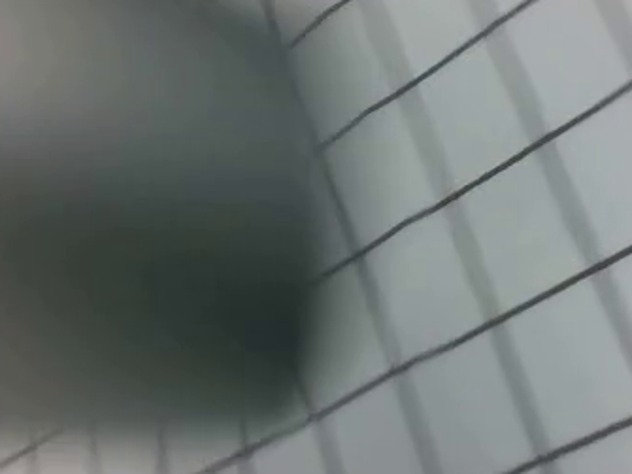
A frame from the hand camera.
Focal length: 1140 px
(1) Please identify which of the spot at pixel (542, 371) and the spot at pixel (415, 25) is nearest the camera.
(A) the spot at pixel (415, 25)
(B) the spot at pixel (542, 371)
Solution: B
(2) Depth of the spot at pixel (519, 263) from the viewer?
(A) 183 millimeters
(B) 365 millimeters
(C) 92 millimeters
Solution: B
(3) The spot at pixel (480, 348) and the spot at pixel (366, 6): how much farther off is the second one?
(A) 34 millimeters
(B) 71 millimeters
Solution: B
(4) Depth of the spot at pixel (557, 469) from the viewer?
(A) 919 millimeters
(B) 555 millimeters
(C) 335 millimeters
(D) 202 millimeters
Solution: C
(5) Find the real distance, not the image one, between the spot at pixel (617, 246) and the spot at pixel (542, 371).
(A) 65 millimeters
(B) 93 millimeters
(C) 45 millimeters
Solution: C
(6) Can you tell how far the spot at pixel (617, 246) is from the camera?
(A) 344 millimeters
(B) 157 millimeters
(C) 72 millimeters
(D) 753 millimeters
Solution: A
